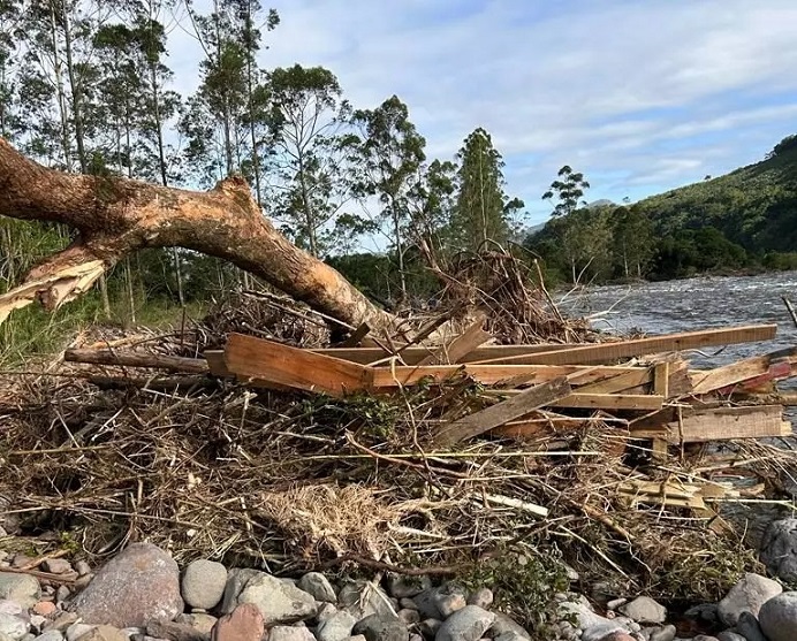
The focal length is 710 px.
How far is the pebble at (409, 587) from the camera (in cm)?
351.2
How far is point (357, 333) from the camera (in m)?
5.000
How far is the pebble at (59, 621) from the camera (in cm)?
306.2
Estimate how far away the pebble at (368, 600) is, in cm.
331.1
